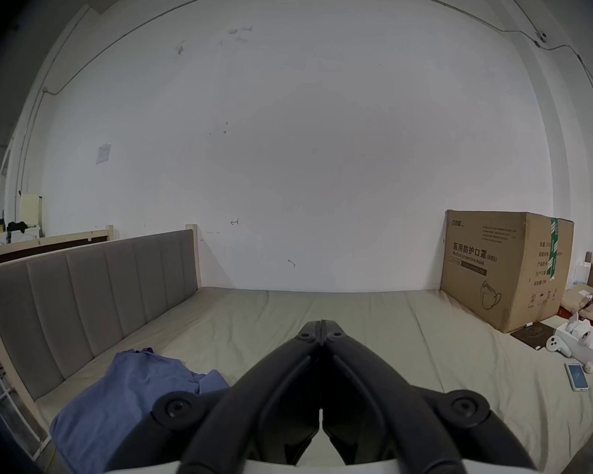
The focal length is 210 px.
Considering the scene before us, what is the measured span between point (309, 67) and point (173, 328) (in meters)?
1.553

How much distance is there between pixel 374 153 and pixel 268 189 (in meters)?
0.626

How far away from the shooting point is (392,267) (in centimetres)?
111.1

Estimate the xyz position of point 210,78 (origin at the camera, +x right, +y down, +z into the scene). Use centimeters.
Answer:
(-61.6, -107.1, 108.5)

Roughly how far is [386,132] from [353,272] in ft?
2.760

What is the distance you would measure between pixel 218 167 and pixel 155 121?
72.2 centimetres

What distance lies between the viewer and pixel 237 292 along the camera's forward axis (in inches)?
44.88

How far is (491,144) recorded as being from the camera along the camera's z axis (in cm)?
92.4

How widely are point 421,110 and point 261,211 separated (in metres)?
1.161

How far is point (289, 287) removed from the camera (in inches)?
46.49

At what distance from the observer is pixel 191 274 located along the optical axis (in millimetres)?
1109

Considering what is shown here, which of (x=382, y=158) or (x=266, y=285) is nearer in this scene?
(x=382, y=158)

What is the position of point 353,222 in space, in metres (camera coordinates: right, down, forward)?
(0.312, -0.079, 1.107)

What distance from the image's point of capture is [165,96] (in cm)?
112.7

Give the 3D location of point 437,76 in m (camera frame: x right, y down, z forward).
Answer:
(0.933, -1.123, 0.917)

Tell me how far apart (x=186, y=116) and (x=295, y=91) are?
73.3 cm

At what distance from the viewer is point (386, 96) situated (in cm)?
99.4

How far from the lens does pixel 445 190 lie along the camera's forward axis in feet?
3.354

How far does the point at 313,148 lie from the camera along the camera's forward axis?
1.083m
